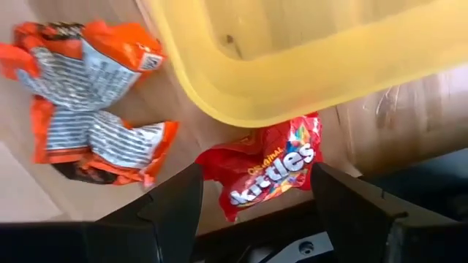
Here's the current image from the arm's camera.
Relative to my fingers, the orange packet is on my left.
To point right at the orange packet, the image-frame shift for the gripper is up.
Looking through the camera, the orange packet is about 10.5 centimetres away.
